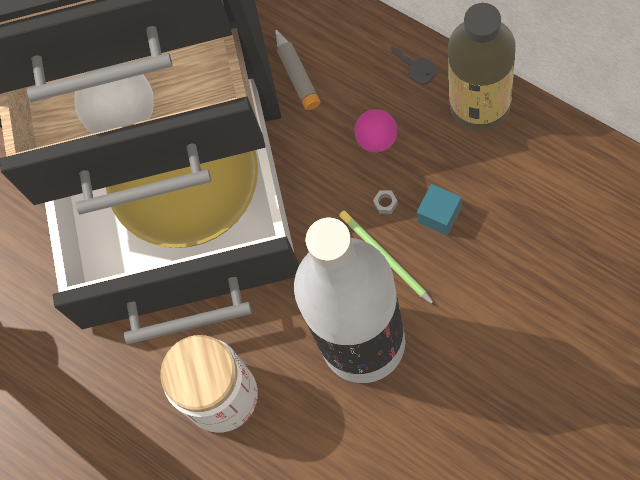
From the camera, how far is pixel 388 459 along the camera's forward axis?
3.536ft

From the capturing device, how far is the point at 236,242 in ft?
3.745

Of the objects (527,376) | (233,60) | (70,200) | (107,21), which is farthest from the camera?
(70,200)

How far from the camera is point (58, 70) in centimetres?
98.6

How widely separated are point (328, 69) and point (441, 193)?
180mm

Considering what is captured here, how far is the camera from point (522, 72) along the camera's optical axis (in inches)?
73.28

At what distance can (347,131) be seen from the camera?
1176 millimetres

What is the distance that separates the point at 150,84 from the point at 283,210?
16.4 cm

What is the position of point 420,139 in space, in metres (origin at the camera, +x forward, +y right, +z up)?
(1.166, 0.094, 0.094)

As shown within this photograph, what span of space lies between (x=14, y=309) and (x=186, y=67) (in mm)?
282

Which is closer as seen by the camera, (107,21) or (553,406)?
(107,21)

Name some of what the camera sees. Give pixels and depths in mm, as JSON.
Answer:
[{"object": "cube", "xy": [439, 209], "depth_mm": 1111}, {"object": "jar", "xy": [209, 383], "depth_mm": 1005}]

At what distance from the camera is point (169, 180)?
1015 mm

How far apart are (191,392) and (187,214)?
208 mm

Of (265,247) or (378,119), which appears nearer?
(265,247)

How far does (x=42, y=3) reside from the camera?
0.915m

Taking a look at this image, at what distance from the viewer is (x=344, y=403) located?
1097mm

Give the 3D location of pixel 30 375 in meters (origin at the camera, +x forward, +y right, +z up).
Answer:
(1.137, -0.265, -0.124)
